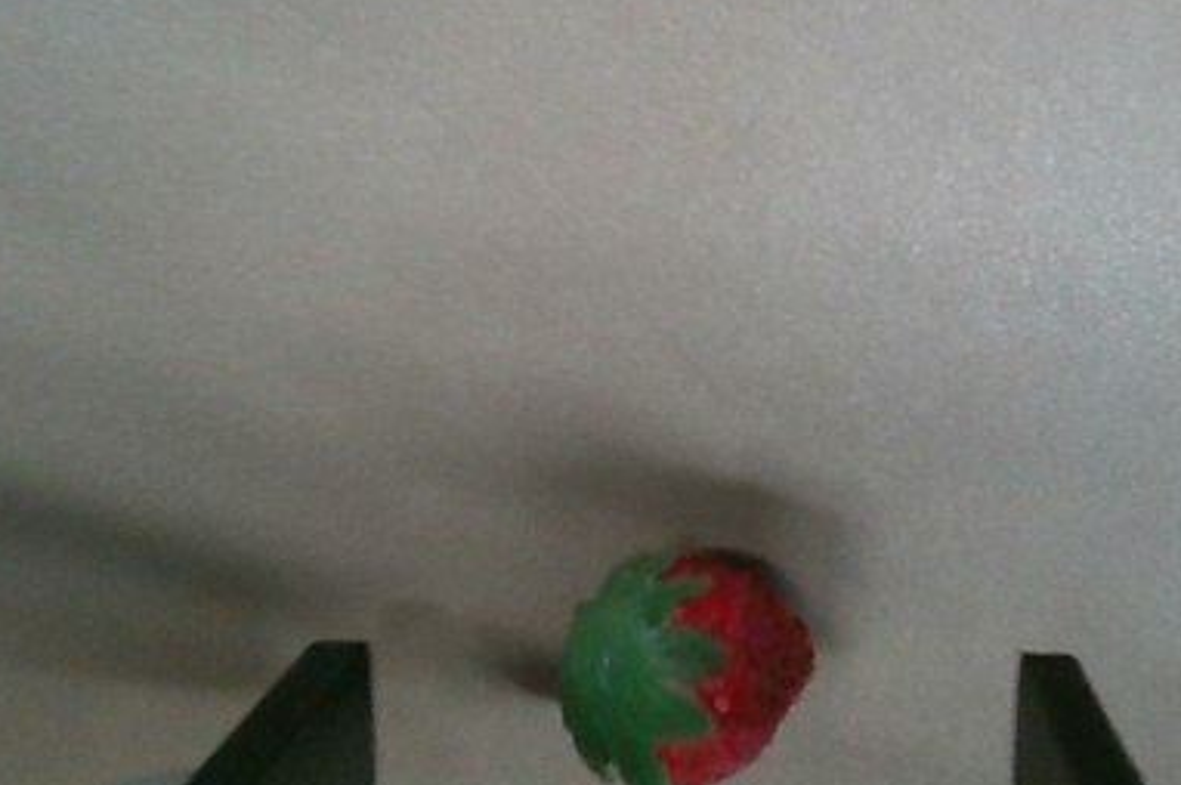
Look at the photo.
[request] With the gripper opened to 2 centimetres, will the strawberry at <687, 662> fit between the fingers?
1. Yes
2. No
[reply] 2.
